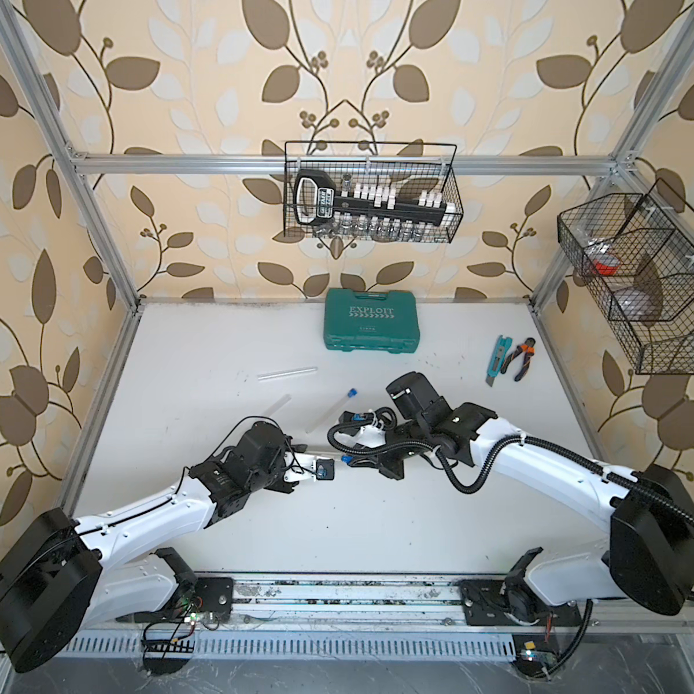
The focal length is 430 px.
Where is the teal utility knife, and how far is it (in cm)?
(501, 347), 111.2 cm
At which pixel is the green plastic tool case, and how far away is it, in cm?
(395, 328), 111.0 cm
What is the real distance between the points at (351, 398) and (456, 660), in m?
0.529
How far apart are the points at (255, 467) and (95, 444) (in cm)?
50.3
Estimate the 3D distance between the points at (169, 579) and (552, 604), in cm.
56.0
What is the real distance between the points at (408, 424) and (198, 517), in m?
0.356
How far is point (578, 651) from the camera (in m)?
0.707
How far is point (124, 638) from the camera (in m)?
0.724
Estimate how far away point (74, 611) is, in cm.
42.3
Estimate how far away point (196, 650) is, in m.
0.715
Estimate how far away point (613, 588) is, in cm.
49.7
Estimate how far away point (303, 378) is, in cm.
106.4
